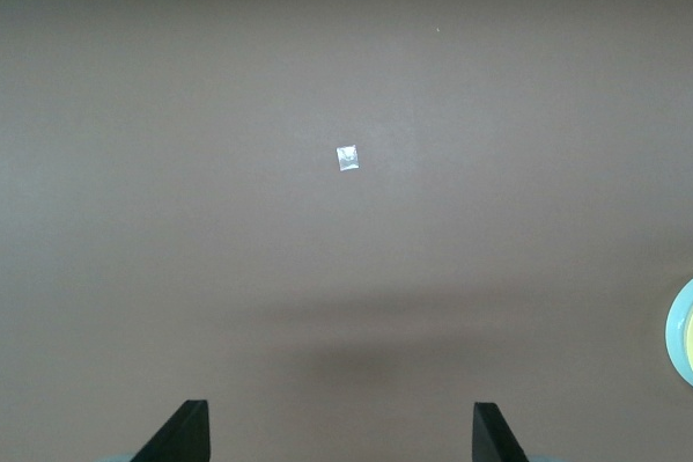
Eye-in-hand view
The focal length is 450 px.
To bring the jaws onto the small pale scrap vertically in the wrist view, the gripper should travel 0.139 m up.
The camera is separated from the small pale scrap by 0.572 m.
